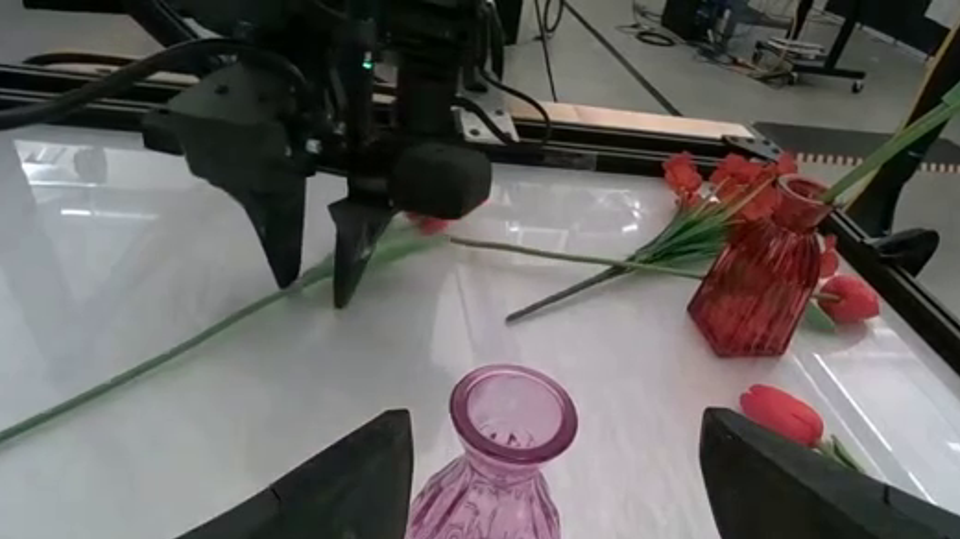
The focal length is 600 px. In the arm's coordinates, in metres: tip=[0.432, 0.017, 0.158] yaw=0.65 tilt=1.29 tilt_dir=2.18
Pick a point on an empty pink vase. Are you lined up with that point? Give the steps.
Empty pink vase: pixel (486, 499)
Where the gripper would land if lowered straight down: below the image
Offset right in the image ≈ -0.005 m
Offset up in the image ≈ 0.041 m
Image right, in the arm's axes = (cos(yaw), sin(yaw)) = (cos(0.65), sin(0.65)) = (0.796, 0.605)
Image up, in the arm's axes = (-sin(yaw), cos(yaw)) = (-0.605, 0.796)
Move = offset right × image right + offset up × image up = -0.005 × (0.796, 0.605) + 0.041 × (-0.605, 0.796) = (-0.029, 0.030) m
Target = tip + move = (0.432, 0.017) + (-0.029, 0.030) = (0.403, 0.047) m
Distance to move = √((-0.029)² + 0.030²) = 0.042 m
Lined up (within 0.02 m)? 0.042 ≥ 0.02, so no
